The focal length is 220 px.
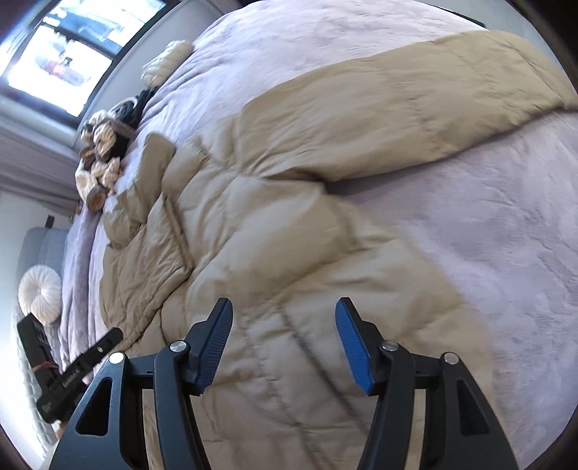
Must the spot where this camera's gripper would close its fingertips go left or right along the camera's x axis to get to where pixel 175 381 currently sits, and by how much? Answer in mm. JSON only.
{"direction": "left", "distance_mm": 35}

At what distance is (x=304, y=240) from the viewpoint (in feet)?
0.52

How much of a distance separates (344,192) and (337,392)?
0.14 m

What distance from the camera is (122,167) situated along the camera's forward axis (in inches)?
22.94

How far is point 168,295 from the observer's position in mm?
234

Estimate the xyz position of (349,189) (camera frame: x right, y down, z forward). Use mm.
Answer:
(50, -45, 162)

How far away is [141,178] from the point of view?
28.8cm

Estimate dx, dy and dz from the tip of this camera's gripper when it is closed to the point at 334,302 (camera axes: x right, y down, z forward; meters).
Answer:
(0.032, -0.001, 0.012)

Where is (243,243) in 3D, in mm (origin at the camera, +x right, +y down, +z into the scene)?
(-36, -4, 193)

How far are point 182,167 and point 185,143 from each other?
1.84 inches

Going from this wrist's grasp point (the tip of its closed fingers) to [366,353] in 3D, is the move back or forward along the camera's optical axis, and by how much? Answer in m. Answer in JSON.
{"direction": "back", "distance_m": 0.059}

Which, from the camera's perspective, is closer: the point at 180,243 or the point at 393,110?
the point at 393,110

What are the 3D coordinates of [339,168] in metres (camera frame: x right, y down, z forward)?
(0.041, -0.060, 0.158)

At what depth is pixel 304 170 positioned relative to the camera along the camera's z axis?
0.17m

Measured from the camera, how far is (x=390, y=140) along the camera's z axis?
141mm

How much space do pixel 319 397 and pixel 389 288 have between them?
85 millimetres

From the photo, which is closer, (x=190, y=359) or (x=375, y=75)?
(x=190, y=359)

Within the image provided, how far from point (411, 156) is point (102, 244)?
2.724 ft

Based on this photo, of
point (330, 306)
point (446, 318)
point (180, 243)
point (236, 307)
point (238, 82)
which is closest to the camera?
point (446, 318)

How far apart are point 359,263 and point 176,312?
7.96 inches

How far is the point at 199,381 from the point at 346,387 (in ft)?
0.32

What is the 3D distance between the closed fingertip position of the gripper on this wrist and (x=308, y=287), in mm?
29

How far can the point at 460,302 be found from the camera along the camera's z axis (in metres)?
0.10

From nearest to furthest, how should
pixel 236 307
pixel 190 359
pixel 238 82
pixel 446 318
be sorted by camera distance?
1. pixel 190 359
2. pixel 446 318
3. pixel 236 307
4. pixel 238 82

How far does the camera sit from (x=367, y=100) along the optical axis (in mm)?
158

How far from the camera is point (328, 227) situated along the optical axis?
0.15 metres

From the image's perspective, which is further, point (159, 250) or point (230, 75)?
point (230, 75)
